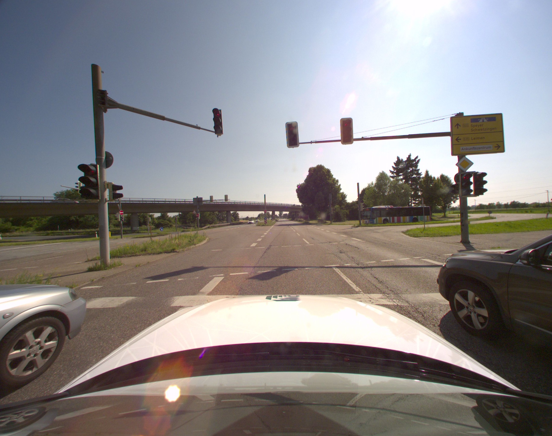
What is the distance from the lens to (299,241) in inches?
529

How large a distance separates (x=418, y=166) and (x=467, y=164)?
55092 millimetres

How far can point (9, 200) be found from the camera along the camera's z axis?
34.2 meters

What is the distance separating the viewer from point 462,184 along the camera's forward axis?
10.6 meters

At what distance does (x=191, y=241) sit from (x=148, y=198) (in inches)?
1748

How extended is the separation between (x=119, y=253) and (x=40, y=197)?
43718mm

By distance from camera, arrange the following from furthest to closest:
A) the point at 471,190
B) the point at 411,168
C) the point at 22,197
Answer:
the point at 411,168 > the point at 22,197 > the point at 471,190

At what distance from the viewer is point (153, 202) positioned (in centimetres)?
5019

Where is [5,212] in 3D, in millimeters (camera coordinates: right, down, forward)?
(-46941, -761, 35348)

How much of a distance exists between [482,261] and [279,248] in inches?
323

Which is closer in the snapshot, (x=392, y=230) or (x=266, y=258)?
(x=266, y=258)

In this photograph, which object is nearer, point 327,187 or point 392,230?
point 392,230

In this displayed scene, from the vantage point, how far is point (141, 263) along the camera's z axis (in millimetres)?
7486

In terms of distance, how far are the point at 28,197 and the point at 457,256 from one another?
55.5 meters

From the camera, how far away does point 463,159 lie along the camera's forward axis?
35.3 feet

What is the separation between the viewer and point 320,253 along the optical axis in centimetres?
891

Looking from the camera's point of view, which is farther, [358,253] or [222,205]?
[222,205]

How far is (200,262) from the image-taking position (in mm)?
7438

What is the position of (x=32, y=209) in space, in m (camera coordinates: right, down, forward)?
(-44.88, -1.27, 37.43)

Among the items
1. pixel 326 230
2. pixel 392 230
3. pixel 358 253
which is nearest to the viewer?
pixel 358 253

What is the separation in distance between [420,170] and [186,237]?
6634 cm

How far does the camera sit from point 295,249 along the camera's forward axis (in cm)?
993

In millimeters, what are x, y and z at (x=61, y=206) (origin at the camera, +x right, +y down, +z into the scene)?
(-40953, -1897, 38639)
